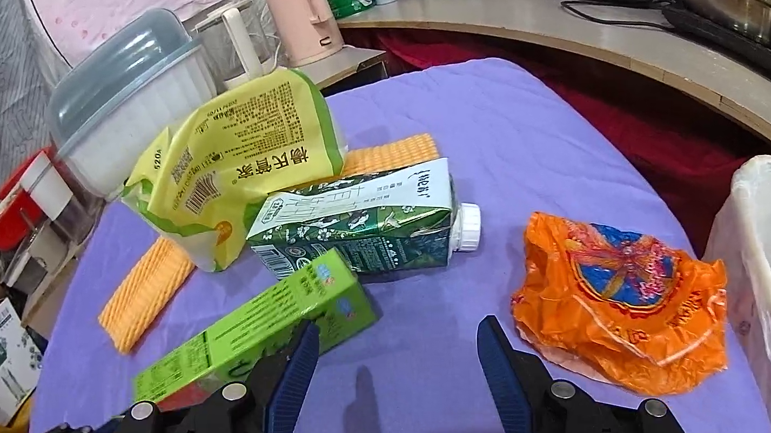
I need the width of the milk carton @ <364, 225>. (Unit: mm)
Around 59mm, I'd say.
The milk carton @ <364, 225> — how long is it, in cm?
That's around 13.2cm.
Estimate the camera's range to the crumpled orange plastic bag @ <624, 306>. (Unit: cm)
13.0cm from the camera.
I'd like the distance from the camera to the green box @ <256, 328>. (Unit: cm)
The green box @ <256, 328> sits about 14.4cm away.
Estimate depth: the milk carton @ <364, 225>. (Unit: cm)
I'd estimate 16.7cm.
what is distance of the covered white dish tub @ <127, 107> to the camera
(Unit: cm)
It's roughly 44.6cm from the lens.
